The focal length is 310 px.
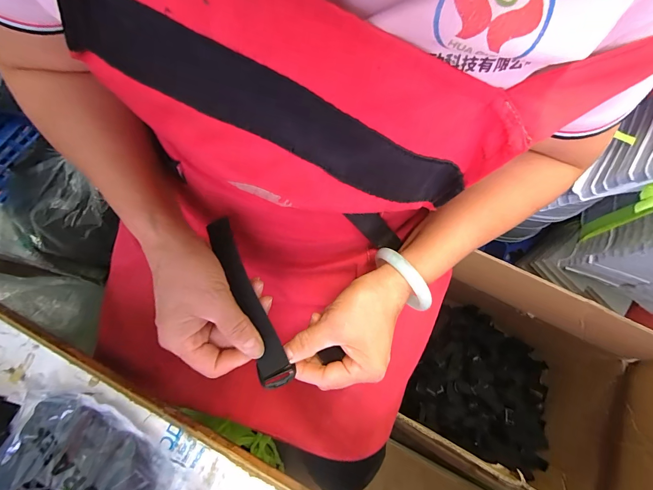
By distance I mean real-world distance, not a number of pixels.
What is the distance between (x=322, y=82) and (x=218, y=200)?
6.36 inches

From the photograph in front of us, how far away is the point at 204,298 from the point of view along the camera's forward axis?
233 mm

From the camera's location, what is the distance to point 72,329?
0.578 m

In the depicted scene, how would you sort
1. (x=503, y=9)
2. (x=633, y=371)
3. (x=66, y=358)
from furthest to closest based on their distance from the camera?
(x=633, y=371) → (x=66, y=358) → (x=503, y=9)

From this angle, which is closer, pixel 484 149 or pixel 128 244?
pixel 484 149

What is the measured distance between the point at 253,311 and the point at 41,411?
212 millimetres

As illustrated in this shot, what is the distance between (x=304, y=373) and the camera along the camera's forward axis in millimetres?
264

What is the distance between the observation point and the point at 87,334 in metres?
0.599

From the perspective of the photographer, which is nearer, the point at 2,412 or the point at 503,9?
the point at 503,9

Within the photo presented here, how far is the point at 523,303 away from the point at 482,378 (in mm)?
234

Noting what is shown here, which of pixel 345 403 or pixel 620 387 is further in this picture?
pixel 620 387

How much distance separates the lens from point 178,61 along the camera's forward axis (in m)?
0.174

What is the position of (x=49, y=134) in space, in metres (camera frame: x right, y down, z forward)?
(-0.247, -0.099, 0.274)

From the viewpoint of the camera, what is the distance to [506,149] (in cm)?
18.1

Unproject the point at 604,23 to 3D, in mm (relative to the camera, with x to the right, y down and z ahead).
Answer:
(123, -98, 136)

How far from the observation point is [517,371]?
84.2 cm

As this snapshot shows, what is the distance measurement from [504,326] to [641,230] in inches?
16.98

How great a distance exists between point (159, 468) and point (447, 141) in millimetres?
357

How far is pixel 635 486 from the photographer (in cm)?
53.8

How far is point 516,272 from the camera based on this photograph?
745mm

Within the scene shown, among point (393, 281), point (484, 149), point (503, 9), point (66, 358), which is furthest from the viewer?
point (66, 358)

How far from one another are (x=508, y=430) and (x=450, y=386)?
18.2 centimetres

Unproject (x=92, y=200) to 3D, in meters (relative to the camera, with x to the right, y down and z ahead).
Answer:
(-0.513, -0.098, 0.672)
